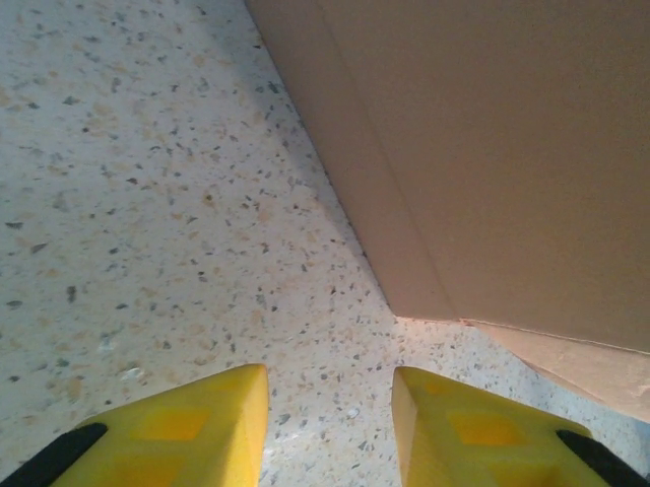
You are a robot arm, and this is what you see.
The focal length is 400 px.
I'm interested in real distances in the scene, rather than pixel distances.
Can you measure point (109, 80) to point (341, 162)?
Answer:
7.8 cm
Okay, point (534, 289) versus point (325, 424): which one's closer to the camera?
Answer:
point (534, 289)
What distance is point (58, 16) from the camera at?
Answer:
11.1 cm
